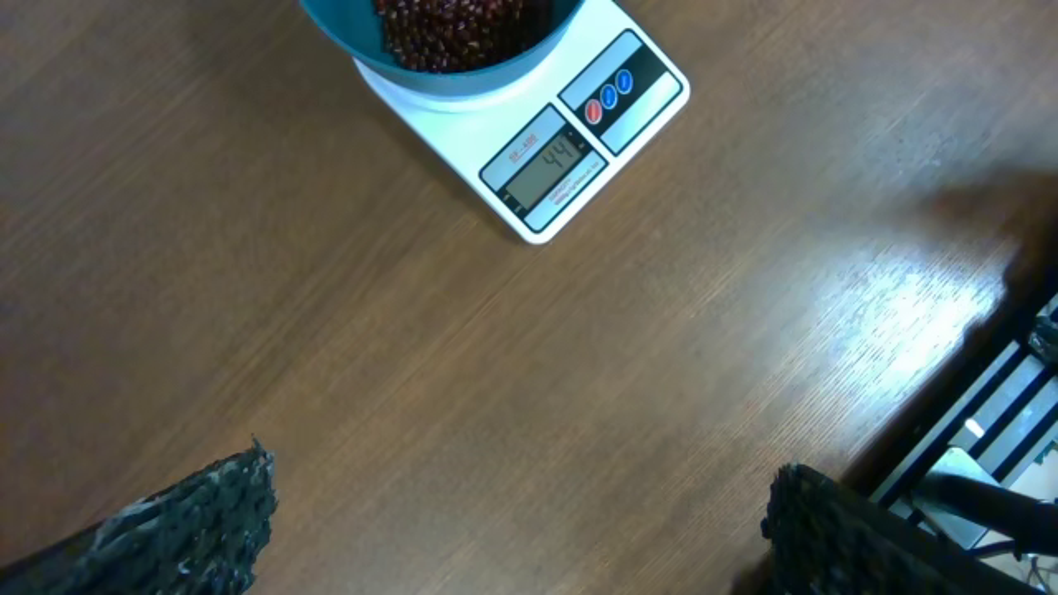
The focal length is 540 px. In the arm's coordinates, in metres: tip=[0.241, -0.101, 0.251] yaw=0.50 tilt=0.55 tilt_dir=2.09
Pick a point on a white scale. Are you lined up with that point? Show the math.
White scale: at (554, 157)
Going straight down, the gripper lands at: (532, 387)
Gap right in the picture ≈ 0.013 m
Gap up in the picture ≈ 0.149 m
Picture right, in the arm's axes = (cos(yaw), sin(yaw)) = (cos(0.50), sin(0.50)) = (0.878, 0.479)
Picture up, in the arm's axes = (-sin(yaw), cos(yaw)) = (-0.479, 0.878)
Move = gap right * picture right + gap up * picture up = 0.013 * (0.878, 0.479) + 0.149 * (-0.479, 0.878) = (-0.060, 0.137) m
Goal = tip + move = (0.241, -0.101) + (-0.060, 0.137) = (0.181, 0.036) m
Distance to move = sqrt((-0.060)^2 + 0.137^2) = 0.150 m
Lined up (within 0.02 m)? 0.150 >= 0.02, so no
